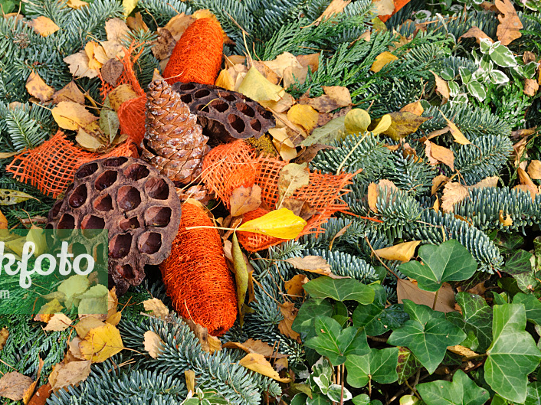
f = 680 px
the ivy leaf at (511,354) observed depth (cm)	48.9
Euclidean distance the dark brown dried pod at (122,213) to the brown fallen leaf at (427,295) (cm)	25.0
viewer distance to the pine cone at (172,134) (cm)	54.3
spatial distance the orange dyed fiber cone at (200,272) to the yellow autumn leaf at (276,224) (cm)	7.4
